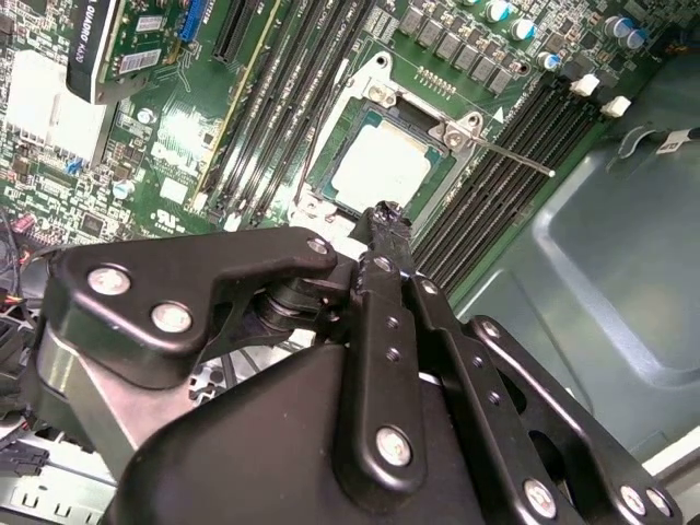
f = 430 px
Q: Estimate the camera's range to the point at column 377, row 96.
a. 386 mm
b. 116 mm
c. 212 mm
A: c.
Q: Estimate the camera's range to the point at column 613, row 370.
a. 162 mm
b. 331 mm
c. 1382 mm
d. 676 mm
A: a.
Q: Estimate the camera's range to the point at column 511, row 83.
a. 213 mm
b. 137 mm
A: a.
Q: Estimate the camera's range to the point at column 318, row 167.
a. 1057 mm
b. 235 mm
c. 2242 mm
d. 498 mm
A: b.
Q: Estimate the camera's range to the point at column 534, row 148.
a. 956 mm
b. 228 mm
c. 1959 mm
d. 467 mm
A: b.
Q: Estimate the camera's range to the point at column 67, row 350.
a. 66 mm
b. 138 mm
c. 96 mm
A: a.
